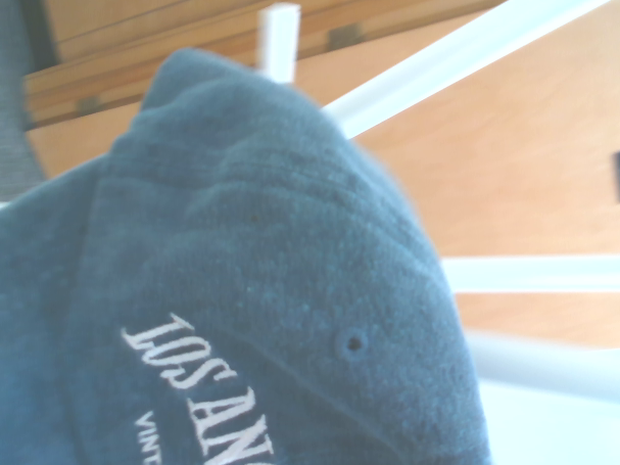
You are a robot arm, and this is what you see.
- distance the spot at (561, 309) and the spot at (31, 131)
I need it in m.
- ~1.51 meters
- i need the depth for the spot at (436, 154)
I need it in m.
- The camera is 1.25 meters from the spot at (436, 154).
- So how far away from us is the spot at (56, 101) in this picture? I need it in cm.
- 183 centimeters, roughly.
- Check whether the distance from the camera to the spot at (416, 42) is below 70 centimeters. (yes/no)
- No
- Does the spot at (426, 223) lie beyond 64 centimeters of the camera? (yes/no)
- Yes
